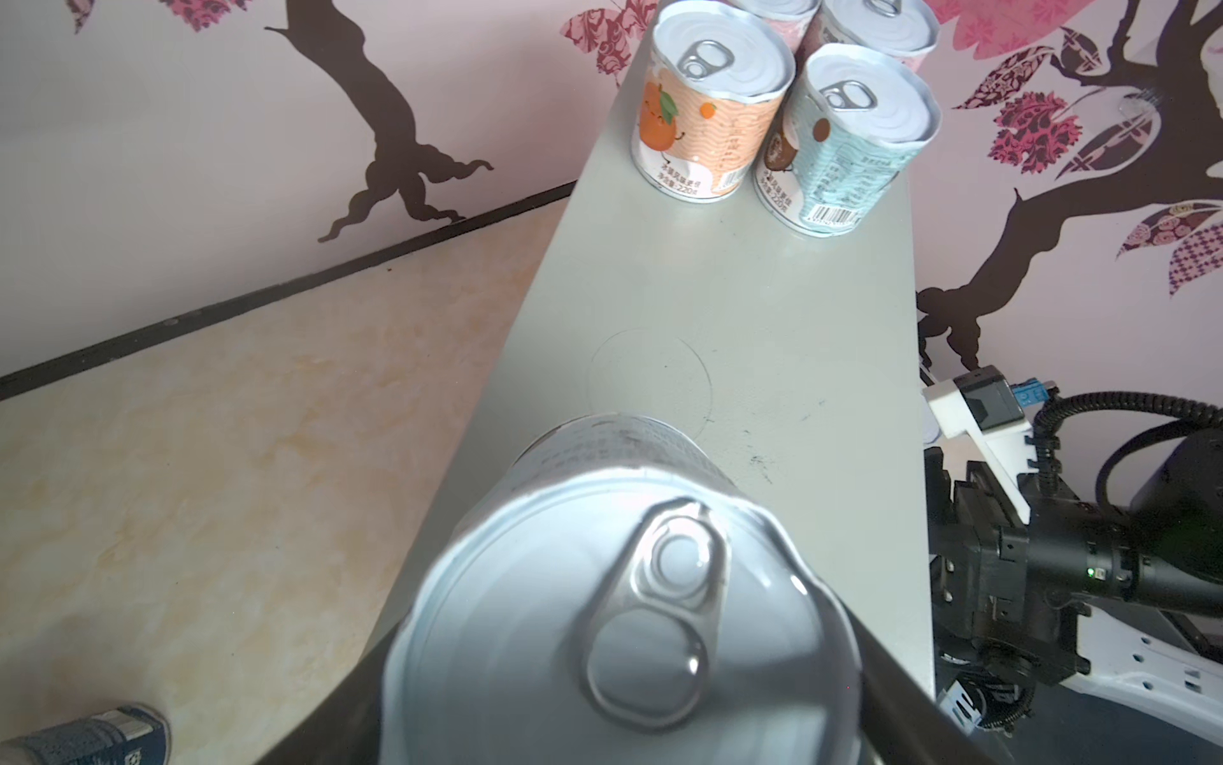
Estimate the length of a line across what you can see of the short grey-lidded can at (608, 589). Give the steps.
Actual size ≈ 6.4 cm
Opposite edges: (420, 589), (828, 589)
Size in the image = 828 − 420 = 408 px
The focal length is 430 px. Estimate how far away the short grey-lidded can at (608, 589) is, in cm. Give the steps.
Distance = focal length × actual size ÷ size in the image = 430 × 6.4 ÷ 408 = 6.7 cm
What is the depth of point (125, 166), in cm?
41.0
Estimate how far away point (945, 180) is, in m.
0.603
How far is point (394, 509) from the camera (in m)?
0.476
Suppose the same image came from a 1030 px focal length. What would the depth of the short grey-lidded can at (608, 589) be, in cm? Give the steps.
Distance = focal length × actual size ÷ size in the image = 1030 × 6.4 ÷ 408 = 16.2 cm
